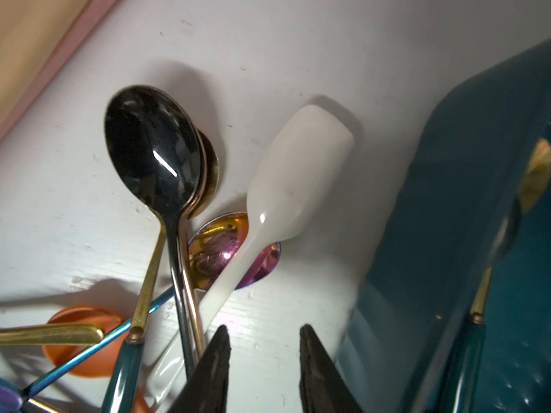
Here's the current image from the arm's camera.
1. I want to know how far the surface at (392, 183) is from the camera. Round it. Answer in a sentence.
Its depth is about 14 centimetres.
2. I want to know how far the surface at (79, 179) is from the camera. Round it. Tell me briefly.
Roughly 10 centimetres.
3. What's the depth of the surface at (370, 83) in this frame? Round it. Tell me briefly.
Depth: 12 centimetres.
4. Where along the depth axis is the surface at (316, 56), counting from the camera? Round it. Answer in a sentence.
The depth is 12 centimetres.
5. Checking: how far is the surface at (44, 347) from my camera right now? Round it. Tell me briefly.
Depth: 11 centimetres.
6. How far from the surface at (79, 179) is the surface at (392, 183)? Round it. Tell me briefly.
Roughly 16 centimetres.
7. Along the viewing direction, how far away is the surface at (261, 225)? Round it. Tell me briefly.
Roughly 11 centimetres.
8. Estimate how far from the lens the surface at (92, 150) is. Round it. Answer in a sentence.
It's roughly 10 centimetres from the lens.
